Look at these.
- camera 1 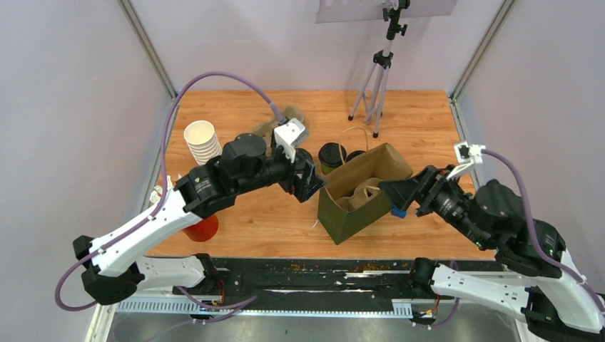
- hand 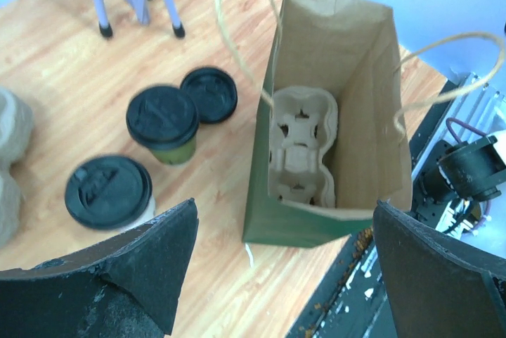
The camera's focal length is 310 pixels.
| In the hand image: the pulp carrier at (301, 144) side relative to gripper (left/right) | right |
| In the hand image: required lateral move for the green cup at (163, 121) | left |
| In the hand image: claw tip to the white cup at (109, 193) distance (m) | 0.271 |
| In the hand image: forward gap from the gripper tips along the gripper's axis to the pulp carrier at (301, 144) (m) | 0.237 |
